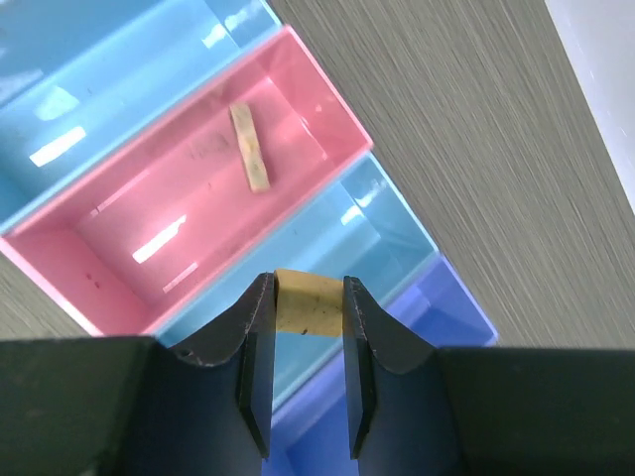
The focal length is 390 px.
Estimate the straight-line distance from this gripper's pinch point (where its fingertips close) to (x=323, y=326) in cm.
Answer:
1.7

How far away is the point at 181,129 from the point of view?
8.76 inches

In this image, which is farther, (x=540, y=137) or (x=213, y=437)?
(x=540, y=137)

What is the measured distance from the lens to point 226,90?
0.717 ft

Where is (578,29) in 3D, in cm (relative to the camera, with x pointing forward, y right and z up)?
(31.7, 21.4, 17.2)

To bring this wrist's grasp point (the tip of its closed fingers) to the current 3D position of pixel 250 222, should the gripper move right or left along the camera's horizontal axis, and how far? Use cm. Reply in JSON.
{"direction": "left", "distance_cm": 4.3}

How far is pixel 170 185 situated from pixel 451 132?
8.40 inches

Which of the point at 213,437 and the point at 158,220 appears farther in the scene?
the point at 158,220

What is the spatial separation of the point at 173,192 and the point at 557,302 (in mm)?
339

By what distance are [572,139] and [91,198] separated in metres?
0.377

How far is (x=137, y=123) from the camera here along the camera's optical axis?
0.239 metres

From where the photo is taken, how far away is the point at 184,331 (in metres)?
0.257

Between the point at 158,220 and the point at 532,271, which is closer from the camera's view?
the point at 158,220

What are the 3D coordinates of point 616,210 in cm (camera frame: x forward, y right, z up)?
(36.2, 28.1, 2.5)

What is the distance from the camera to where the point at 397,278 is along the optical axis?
0.230 m

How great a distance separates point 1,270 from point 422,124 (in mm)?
295

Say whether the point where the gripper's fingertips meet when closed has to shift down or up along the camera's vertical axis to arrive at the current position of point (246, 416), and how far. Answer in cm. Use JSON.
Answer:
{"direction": "down", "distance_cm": 1.9}

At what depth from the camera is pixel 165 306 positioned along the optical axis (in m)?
0.209

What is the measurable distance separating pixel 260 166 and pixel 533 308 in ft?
0.892

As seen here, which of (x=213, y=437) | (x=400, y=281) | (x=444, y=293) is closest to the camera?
(x=213, y=437)

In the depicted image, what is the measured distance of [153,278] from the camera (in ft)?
0.814

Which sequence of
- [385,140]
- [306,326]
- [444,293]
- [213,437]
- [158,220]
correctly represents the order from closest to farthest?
[213,437], [306,326], [158,220], [444,293], [385,140]

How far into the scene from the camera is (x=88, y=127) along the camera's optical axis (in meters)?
0.231

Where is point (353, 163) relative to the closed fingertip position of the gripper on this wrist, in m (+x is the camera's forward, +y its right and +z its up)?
(0.059, 0.021, 0.058)

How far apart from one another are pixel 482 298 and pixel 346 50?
0.742ft

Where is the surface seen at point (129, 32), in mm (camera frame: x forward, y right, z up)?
(233, -115, 125)

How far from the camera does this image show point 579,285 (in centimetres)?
35.7
